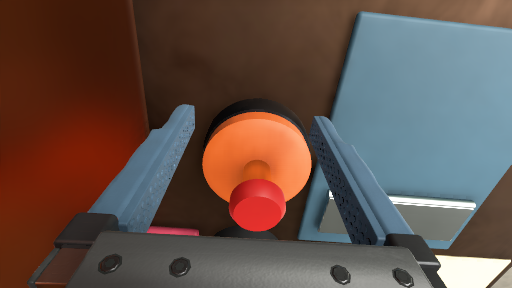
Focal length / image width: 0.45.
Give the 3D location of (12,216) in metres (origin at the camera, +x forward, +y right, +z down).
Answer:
(0.086, -0.087, 0.026)

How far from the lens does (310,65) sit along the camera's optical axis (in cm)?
22.5

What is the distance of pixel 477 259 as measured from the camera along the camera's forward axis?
1.189 feet

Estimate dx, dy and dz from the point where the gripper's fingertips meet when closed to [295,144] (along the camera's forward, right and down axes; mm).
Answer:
(46, 37, 16)

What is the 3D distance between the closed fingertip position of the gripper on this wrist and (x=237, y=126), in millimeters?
42

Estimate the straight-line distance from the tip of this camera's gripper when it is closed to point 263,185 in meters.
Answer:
0.047

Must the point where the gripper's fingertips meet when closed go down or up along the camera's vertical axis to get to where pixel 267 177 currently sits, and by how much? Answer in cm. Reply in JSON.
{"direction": "down", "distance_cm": 4.4}

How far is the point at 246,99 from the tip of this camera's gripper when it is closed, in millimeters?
78

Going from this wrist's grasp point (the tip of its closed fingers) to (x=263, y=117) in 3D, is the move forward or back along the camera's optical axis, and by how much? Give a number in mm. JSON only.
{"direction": "forward", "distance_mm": 41}

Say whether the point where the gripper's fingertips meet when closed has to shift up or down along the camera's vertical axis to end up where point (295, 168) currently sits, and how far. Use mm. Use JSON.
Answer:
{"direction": "down", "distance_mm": 39}

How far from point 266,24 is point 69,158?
174 millimetres

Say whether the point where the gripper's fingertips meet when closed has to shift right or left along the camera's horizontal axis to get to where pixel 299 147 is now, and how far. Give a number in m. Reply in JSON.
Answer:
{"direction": "right", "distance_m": 0.041}

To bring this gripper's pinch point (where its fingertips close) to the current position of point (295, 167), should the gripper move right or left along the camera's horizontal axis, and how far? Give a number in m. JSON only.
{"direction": "right", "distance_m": 0.039}

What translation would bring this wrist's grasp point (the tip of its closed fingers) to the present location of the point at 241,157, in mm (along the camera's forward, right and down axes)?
(53, -12, 28)

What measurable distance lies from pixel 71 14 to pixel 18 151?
63 mm

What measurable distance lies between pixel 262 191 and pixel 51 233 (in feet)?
0.381

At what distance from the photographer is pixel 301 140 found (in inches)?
8.47

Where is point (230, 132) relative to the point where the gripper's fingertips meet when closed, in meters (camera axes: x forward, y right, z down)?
(0.041, -0.020, 0.006)

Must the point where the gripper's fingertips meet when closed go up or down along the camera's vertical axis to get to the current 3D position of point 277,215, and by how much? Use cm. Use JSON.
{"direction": "down", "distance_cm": 6.9}

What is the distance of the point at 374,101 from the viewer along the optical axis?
23.4 cm
